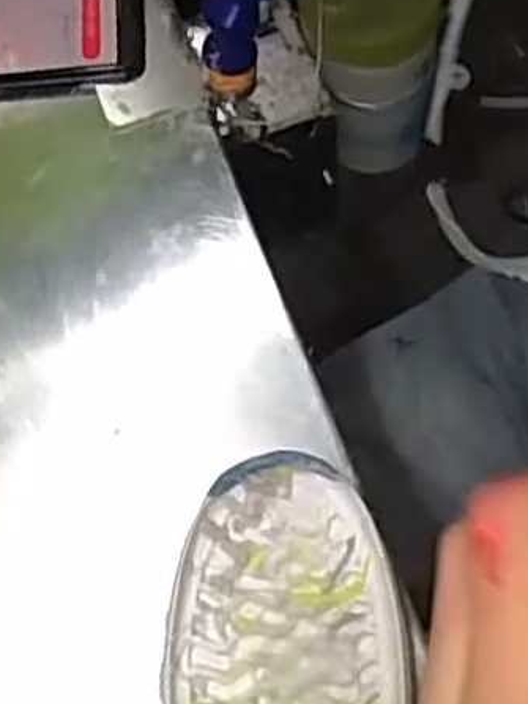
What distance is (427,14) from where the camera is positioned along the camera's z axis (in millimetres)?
521

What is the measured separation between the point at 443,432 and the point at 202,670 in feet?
0.708

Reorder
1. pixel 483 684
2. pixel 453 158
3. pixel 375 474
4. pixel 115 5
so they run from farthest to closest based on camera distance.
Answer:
pixel 453 158, pixel 375 474, pixel 115 5, pixel 483 684

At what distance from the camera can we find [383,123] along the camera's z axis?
1.940ft

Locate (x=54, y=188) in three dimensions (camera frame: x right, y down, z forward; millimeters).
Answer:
(-93, -74, 471)

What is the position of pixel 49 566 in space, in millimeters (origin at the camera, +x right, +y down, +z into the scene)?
(-82, 81, 432)

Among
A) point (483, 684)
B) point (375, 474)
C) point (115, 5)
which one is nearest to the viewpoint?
point (483, 684)

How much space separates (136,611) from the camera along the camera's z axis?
1.394 ft

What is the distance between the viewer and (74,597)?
0.428 metres

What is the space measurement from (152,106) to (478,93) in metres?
0.822

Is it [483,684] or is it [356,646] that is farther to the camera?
[356,646]

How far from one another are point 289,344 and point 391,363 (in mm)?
173

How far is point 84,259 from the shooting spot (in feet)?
1.514

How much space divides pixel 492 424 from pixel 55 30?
0.985 ft

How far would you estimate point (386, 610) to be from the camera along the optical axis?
1.319 ft

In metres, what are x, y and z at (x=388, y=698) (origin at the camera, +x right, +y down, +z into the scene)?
(0.046, 0.123, 0.397)

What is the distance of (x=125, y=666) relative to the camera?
42.1 cm

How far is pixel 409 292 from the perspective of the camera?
1.061 metres

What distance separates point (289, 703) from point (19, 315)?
0.189 m

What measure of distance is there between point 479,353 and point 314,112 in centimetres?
16.3

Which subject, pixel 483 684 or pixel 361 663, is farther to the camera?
pixel 361 663

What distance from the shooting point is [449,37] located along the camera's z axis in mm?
530

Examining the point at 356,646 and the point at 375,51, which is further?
the point at 375,51
